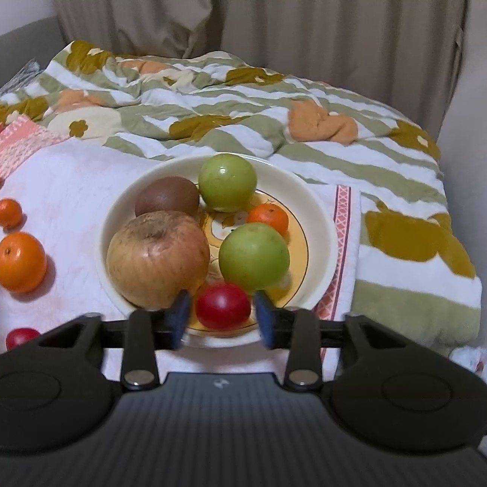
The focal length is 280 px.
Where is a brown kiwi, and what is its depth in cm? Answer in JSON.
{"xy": [166, 197], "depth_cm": 23.4}
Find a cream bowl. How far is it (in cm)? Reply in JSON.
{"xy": [322, 224], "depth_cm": 23.3}
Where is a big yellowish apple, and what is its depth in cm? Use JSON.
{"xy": [157, 258], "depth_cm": 16.7}
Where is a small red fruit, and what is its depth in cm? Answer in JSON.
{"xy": [223, 305], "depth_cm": 14.6}
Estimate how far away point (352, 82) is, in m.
1.069
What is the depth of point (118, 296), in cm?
18.4
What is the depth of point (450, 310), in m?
0.295
